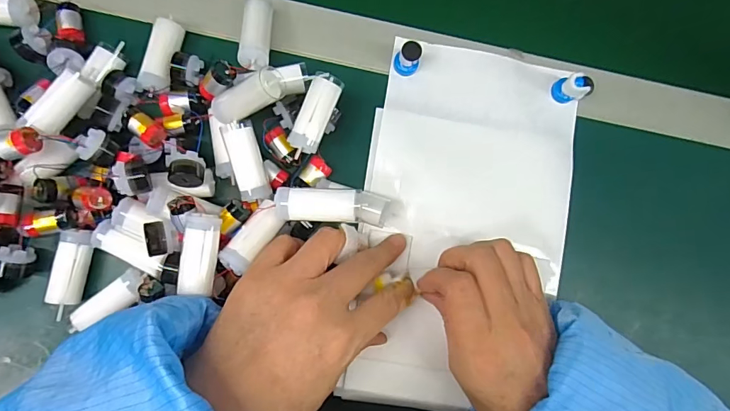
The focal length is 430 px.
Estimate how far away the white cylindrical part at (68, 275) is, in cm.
28.4
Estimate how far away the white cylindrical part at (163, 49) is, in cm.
30.5
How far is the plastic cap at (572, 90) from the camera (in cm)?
32.6
